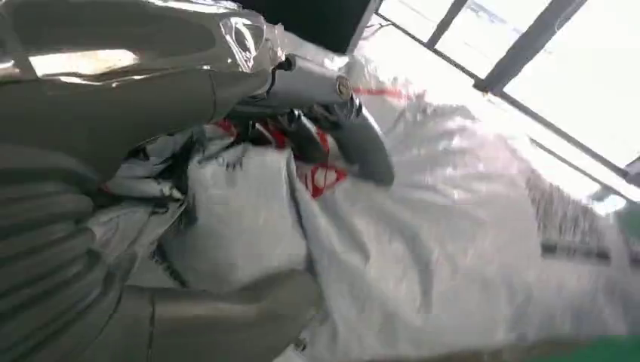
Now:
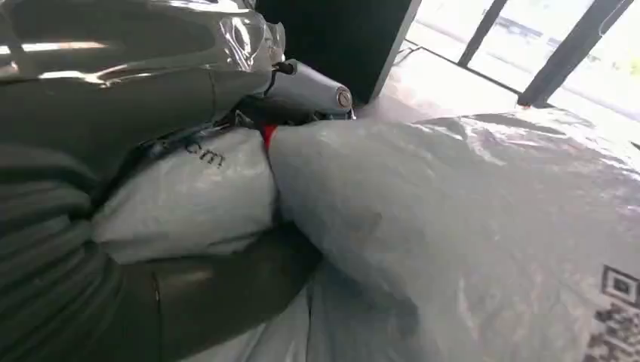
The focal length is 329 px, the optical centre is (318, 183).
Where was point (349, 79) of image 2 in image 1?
hidden
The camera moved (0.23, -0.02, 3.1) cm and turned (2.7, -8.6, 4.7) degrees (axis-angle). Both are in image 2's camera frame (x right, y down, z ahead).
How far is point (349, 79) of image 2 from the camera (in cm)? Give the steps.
In image 1: hidden, so can't triangulate
Depth by eye ~ 29.9 cm
